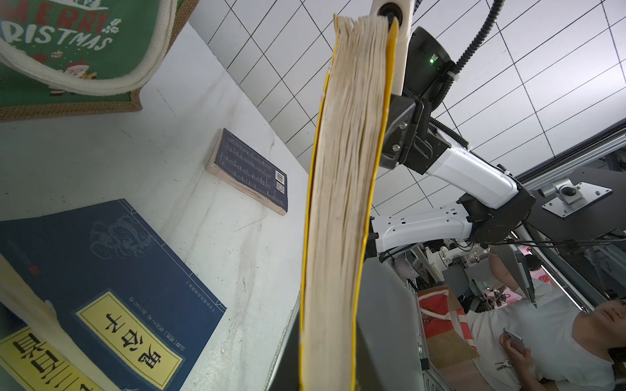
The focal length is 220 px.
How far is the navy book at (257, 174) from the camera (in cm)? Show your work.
Real size ≈ 18.7 cm
Endpoints: (214, 148), (287, 193)
Size in the image = √((287 - 214)² + (193 - 148)²) = 86 px
Depth = focal length · real size / size in the image = 220 · 18.7 / 86 = 47.8 cm
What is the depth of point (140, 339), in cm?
20.7
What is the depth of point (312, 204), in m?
0.066
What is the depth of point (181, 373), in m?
0.218
